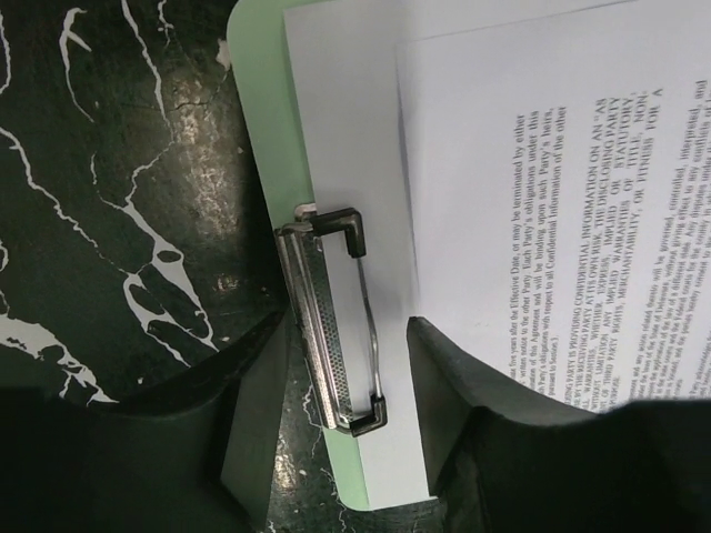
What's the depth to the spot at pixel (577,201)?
Somewhere near 14.5 centimetres.
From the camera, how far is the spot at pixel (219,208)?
Approximately 13.7 centimetres.
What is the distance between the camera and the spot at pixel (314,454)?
I'd say 19.7 centimetres.
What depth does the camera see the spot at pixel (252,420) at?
Roughly 9.3 centimetres.
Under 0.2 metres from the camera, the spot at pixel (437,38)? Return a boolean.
True
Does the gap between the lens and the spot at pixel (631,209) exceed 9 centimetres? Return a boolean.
True
